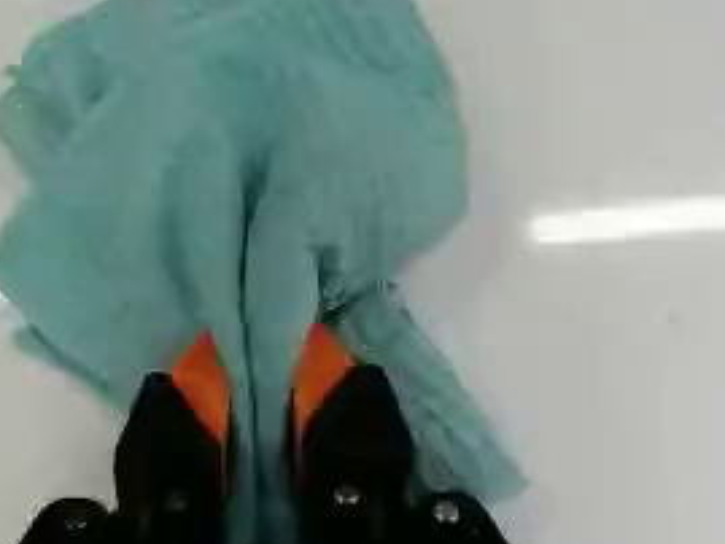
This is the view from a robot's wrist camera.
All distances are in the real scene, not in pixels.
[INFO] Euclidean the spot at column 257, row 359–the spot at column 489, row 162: 134 mm
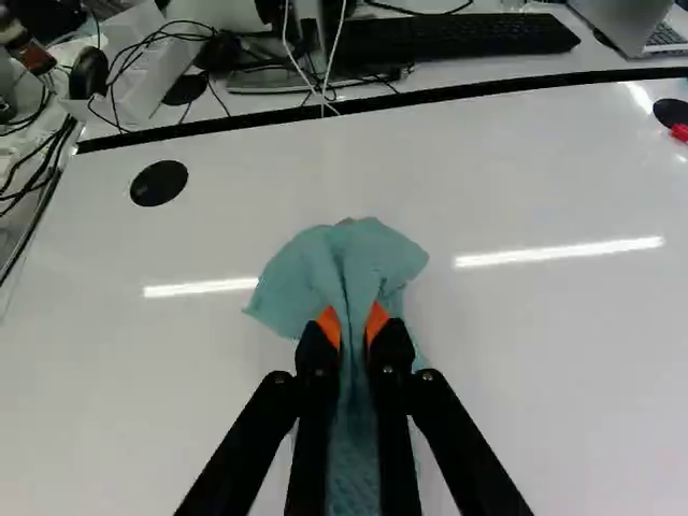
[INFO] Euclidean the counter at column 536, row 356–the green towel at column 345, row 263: 232 mm
